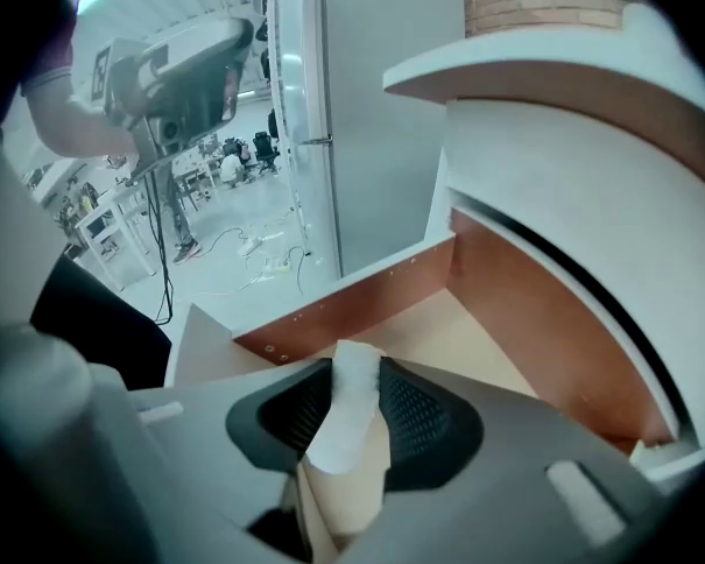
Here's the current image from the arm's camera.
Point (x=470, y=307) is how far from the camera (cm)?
20.7 cm
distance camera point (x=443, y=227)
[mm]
179 mm
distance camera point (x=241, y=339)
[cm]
16.7 cm
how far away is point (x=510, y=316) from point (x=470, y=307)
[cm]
6.3 cm
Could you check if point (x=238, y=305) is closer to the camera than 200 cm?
yes
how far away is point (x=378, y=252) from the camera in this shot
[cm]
71.7 cm
